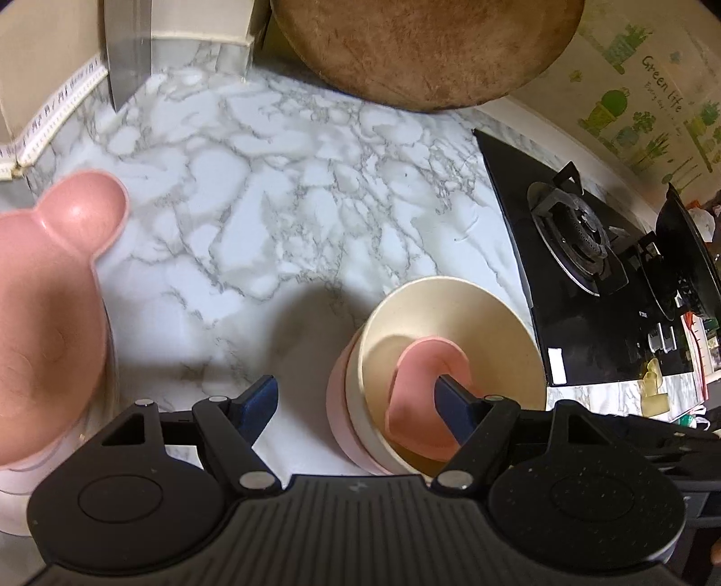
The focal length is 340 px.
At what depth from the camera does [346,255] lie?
285 millimetres

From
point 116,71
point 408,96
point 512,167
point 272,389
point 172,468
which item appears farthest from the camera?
point 512,167

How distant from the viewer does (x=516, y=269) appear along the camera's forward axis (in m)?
0.367

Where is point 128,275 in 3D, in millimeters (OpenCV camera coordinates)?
(-170, -19, 209)

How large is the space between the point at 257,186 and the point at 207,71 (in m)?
0.217

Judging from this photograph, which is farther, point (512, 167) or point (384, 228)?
point (512, 167)

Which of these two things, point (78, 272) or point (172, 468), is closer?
point (172, 468)

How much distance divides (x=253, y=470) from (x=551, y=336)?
0.361 m

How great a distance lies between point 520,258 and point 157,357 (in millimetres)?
383

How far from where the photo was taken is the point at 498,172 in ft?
1.452

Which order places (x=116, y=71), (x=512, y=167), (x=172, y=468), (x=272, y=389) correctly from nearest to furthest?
1. (x=172, y=468)
2. (x=272, y=389)
3. (x=116, y=71)
4. (x=512, y=167)

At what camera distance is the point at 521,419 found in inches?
3.48

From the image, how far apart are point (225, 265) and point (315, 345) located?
0.301 ft

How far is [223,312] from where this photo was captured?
0.227 m

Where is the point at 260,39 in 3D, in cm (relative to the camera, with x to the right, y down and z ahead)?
(-13.5, -36.4, 35.3)

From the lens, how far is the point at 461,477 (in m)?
0.060

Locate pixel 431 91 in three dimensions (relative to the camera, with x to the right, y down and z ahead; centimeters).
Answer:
(10.3, -29.0, 39.5)

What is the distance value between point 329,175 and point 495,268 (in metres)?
0.204

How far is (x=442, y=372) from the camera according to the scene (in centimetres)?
19.3

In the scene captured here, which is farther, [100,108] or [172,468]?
[100,108]

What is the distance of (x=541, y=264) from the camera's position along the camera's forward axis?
381 mm

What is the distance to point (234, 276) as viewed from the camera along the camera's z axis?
0.791 ft

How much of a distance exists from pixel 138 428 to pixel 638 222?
114.6cm
